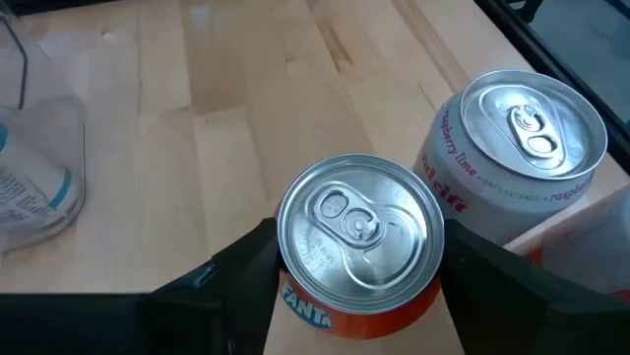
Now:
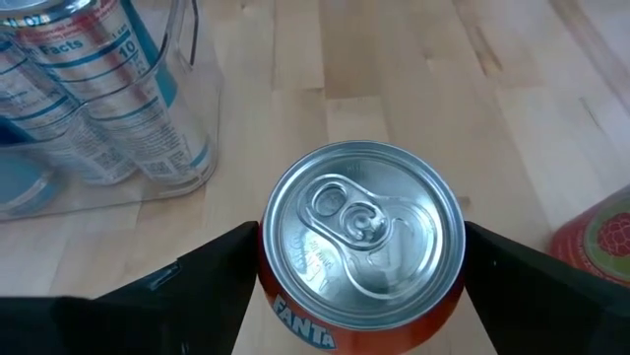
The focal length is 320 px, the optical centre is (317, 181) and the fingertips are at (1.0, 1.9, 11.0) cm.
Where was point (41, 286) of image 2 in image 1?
out of view
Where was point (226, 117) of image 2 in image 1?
[94, 149]
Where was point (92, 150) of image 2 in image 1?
out of view
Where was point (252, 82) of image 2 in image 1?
[118, 110]
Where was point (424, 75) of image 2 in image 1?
[285, 79]
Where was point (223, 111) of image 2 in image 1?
[90, 143]
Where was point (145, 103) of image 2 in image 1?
out of view
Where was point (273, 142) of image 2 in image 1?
[143, 167]
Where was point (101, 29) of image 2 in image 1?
out of view
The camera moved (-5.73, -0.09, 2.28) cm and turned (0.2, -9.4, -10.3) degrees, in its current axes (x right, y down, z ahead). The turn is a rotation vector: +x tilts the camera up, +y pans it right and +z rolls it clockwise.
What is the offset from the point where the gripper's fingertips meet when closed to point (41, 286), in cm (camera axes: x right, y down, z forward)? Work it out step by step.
In image 1: out of view, so can't triangulate
Depth by eye ≈ 20.5 cm
Right of the camera ≈ -17.9 cm
Down from the camera ≈ 6.8 cm
From the fingertips = (right, down, depth) - fingertips = (-17.9, 6.8, 20.5) - (1.0, 1.9, 11.0) = (-18.9, 4.9, 9.5) cm
Between the fingers? no
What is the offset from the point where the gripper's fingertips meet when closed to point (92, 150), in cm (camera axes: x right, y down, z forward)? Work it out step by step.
In image 1: out of view, so can't triangulate
Depth by eye ≈ 19.8 cm
Right of the camera ≈ -14.2 cm
Down from the camera ≈ -1.9 cm
From the fingertips = (right, down, depth) - fingertips = (-14.2, -1.9, 19.8) - (1.0, 1.9, 11.0) = (-15.2, -3.8, 8.8) cm
Between the fingers? no
